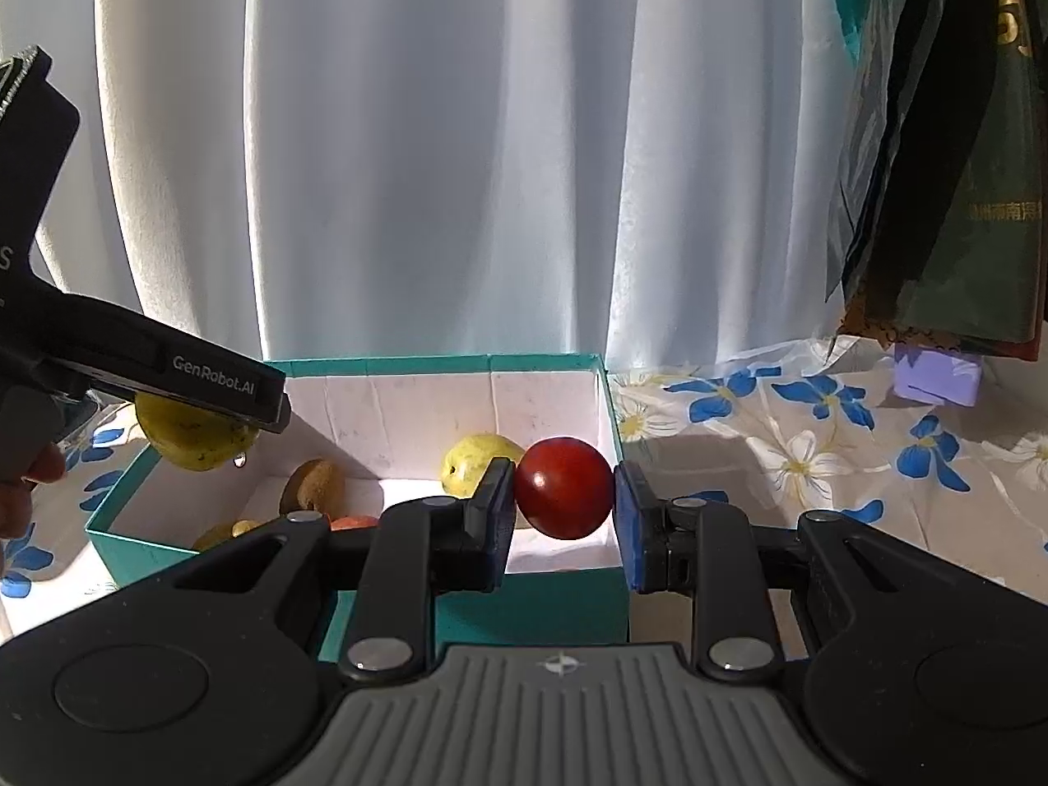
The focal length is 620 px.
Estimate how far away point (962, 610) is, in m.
0.06
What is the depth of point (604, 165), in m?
0.54
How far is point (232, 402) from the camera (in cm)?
18.5
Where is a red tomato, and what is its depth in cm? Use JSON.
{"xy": [563, 478], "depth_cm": 12.7}
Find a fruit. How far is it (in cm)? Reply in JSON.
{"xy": [189, 436], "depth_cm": 22.5}
